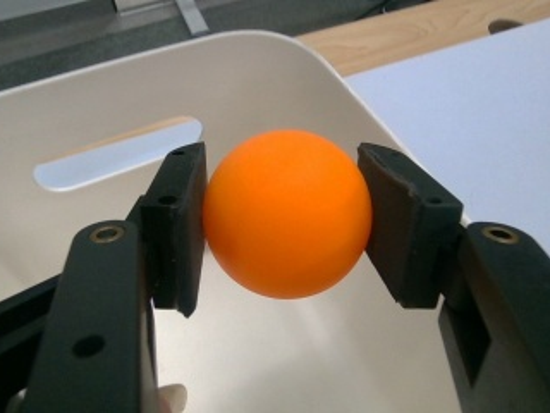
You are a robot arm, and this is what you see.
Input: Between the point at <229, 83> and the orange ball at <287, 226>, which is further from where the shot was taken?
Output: the point at <229, 83>
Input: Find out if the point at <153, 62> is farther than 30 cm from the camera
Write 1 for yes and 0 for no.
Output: 0
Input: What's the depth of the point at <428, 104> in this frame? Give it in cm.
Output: 34.5 cm
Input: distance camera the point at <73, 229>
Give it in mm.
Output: 197 mm
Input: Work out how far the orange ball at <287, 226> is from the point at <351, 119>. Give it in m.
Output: 0.074 m
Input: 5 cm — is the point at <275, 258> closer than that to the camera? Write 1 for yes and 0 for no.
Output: 0
